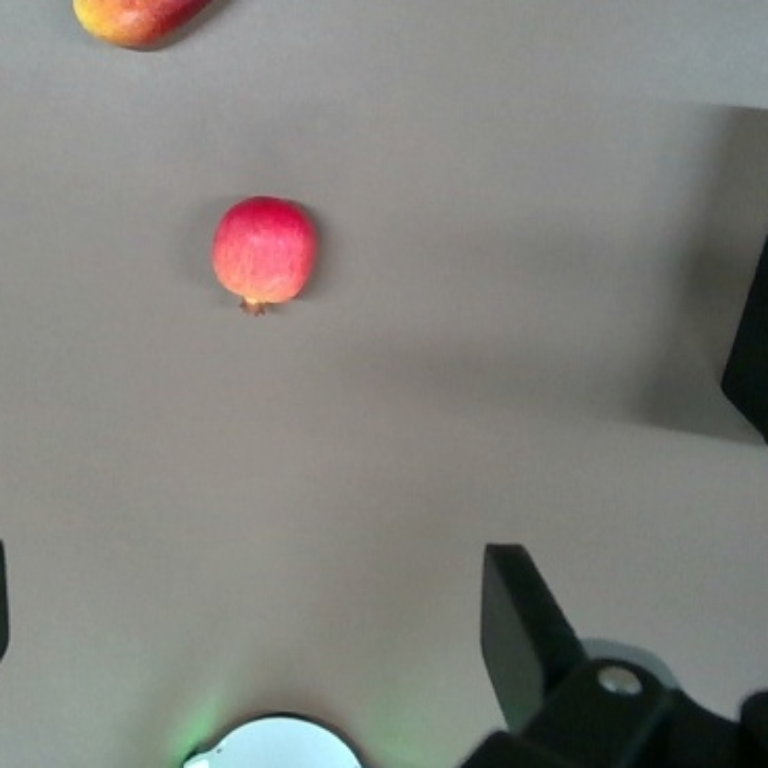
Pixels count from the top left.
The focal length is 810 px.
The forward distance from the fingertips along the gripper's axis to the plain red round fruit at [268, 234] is 41.4 centimetres.
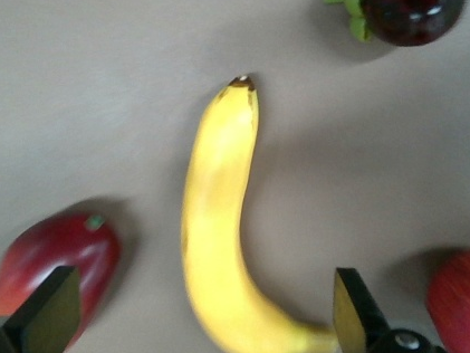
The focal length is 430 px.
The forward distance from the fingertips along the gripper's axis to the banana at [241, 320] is 9.3 centimetres.
